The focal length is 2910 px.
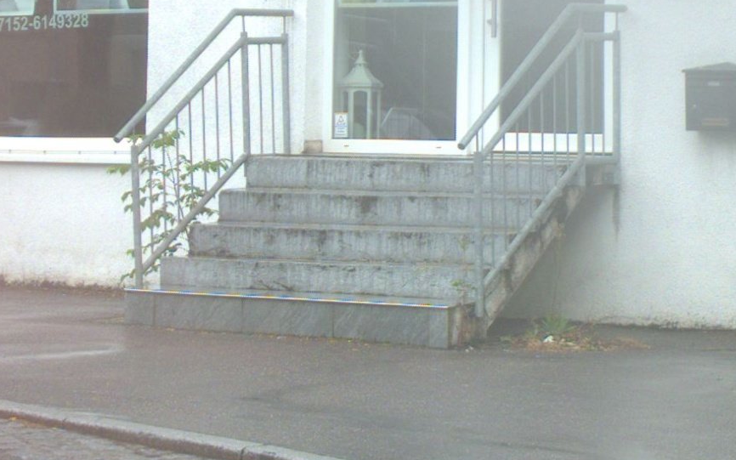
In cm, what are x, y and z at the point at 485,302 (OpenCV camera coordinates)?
(61, 37, 1516)

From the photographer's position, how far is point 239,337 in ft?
51.8

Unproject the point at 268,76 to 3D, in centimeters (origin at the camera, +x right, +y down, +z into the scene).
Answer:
(-61, -92, 1768)

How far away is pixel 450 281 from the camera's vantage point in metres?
15.5

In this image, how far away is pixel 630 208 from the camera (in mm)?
16477

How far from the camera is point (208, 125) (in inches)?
714

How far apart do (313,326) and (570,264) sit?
183 centimetres

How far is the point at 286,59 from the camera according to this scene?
17.8 m

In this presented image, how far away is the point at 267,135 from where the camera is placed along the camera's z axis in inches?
702

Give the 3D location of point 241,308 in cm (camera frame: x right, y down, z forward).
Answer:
(-69, 42, 1590)

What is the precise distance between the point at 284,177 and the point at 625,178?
2.09 meters

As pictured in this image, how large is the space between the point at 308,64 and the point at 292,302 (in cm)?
242

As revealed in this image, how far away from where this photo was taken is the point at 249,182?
1755 cm

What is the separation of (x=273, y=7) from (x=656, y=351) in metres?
3.88

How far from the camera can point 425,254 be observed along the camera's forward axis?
15899mm

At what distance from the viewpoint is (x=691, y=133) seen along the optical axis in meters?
16.3
